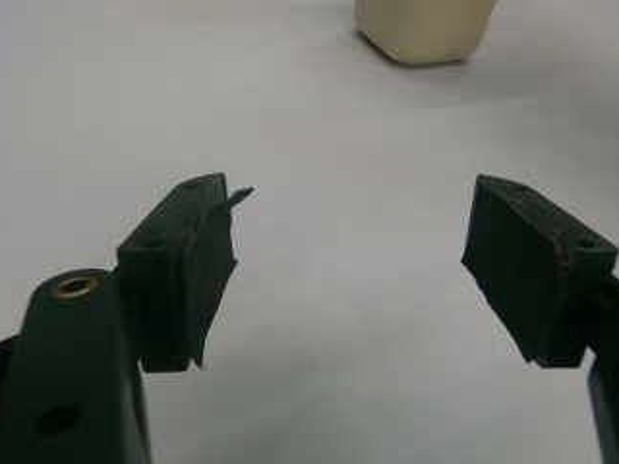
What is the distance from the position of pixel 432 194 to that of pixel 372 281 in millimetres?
66

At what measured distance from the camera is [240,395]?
13.0 cm

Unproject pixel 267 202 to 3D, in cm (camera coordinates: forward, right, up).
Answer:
(18.9, -1.8, 1.3)

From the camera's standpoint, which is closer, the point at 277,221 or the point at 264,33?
the point at 277,221

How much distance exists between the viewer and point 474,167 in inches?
8.81

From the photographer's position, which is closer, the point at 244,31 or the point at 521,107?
the point at 521,107

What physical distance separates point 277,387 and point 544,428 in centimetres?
8.8

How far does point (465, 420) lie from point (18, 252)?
0.548 ft

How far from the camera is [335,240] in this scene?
0.18 meters

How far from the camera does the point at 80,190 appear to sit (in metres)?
0.18

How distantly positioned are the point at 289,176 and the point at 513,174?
12.3 centimetres

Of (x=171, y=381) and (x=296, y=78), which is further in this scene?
(x=296, y=78)

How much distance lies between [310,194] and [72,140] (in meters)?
0.12

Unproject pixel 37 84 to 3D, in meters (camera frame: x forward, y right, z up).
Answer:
(0.230, -0.146, 0.080)

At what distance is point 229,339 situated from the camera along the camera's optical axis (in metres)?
0.14

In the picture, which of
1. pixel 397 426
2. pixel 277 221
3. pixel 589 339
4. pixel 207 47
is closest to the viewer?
pixel 589 339

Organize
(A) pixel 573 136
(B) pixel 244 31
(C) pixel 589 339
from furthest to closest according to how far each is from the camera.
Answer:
(B) pixel 244 31
(A) pixel 573 136
(C) pixel 589 339

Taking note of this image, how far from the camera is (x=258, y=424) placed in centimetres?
12.5

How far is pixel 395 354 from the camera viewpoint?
0.477 feet

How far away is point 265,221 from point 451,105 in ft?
0.52

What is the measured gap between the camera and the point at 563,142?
251 mm

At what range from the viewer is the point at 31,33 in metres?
0.27

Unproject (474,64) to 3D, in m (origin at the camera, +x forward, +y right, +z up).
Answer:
(0.312, 0.126, 0.127)
